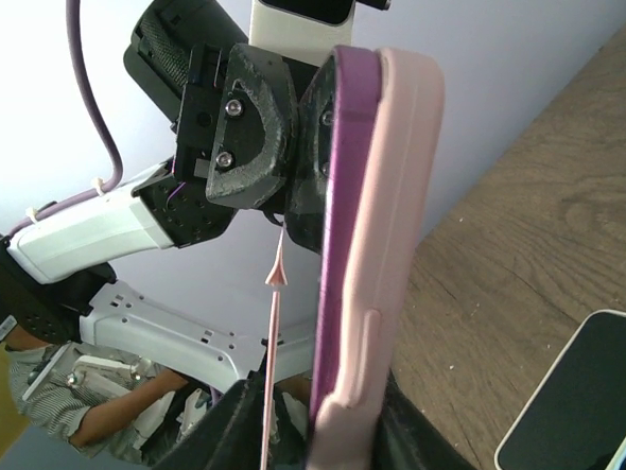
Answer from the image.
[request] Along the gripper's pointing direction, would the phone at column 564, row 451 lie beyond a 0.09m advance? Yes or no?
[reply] Yes
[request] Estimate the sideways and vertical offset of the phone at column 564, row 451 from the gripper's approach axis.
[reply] Right: 0.173m, then down: 0.169m
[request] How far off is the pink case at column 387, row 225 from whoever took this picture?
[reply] Around 0.064m
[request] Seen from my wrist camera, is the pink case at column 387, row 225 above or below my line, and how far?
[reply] Up: 0.048m
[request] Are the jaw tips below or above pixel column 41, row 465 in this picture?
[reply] Above
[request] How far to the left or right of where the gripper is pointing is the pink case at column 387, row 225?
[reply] Right: 0.011m
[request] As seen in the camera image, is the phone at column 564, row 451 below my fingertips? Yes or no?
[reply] Yes
